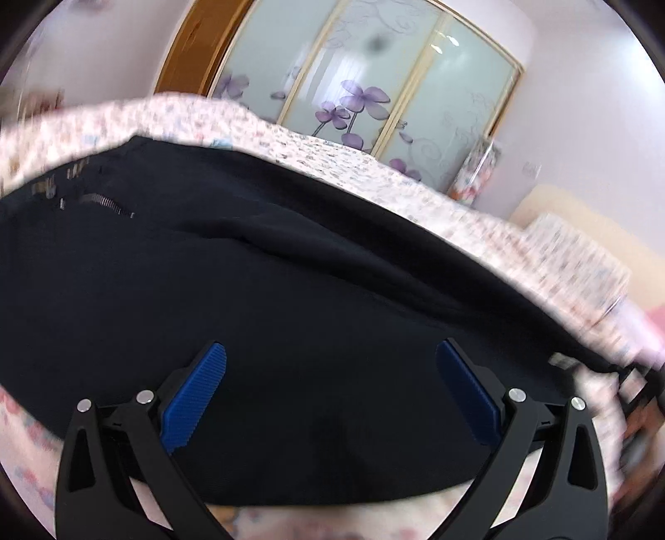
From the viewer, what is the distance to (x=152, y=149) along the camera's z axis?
0.927 ft

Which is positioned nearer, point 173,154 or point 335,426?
point 335,426

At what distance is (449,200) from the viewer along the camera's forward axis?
1.101 metres

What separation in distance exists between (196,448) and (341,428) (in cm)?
7.3

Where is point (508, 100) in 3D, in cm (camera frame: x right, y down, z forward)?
(169.7, -164.3, 159.5)

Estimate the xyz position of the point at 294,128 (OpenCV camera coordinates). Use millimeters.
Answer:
(-310, -1186, 1873)

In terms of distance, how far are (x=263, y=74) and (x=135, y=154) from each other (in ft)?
6.588

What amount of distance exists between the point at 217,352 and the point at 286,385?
41 mm

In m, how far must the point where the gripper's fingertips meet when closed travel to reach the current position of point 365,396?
0.046

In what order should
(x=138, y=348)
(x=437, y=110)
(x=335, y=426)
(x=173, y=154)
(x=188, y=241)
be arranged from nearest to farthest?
(x=138, y=348) → (x=335, y=426) → (x=188, y=241) → (x=173, y=154) → (x=437, y=110)

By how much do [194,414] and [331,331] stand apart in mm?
109

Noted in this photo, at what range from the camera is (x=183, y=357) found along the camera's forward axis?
0.102m

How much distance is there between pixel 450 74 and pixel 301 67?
4.188ft

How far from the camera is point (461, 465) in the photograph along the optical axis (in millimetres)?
110

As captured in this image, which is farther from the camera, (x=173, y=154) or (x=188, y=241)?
(x=173, y=154)

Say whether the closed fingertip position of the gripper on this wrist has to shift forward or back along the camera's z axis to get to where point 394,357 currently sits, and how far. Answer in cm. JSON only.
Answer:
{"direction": "forward", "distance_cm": 4.3}

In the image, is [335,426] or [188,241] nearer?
[335,426]

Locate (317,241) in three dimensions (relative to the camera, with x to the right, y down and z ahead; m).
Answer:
(-0.013, -0.025, 0.214)

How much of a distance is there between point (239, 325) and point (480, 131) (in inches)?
101.21

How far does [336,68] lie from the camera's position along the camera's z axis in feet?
5.207

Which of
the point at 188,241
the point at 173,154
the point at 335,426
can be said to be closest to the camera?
the point at 335,426

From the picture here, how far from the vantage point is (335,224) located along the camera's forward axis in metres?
0.262

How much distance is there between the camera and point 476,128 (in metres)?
1.806

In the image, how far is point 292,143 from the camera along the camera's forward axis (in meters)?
0.828

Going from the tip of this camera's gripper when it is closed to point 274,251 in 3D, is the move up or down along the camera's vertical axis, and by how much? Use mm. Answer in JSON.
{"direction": "up", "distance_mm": 51}

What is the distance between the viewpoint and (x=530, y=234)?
3.316 feet

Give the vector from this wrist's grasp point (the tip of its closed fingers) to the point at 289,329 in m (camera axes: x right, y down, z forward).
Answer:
(-0.026, 0.001, 0.021)
